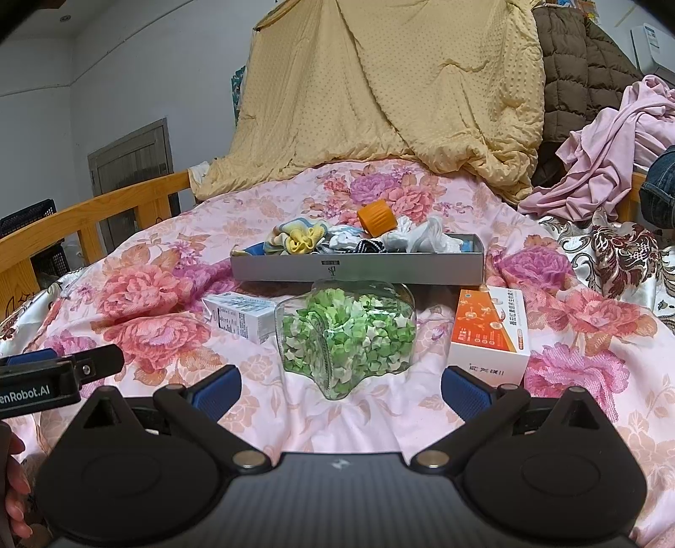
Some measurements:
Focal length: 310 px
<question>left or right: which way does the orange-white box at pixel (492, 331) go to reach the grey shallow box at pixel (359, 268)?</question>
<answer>left</answer>
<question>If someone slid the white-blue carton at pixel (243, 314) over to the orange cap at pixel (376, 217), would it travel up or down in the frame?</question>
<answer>up</answer>
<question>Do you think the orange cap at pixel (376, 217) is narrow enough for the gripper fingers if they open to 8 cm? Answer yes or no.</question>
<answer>yes</answer>
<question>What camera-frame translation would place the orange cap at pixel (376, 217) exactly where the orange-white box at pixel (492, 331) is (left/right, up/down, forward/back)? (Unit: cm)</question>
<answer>9.6 cm to the right, 13.6 cm down, 13.7 cm back</answer>
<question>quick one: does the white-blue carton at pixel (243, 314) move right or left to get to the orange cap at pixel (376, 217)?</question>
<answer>right</answer>
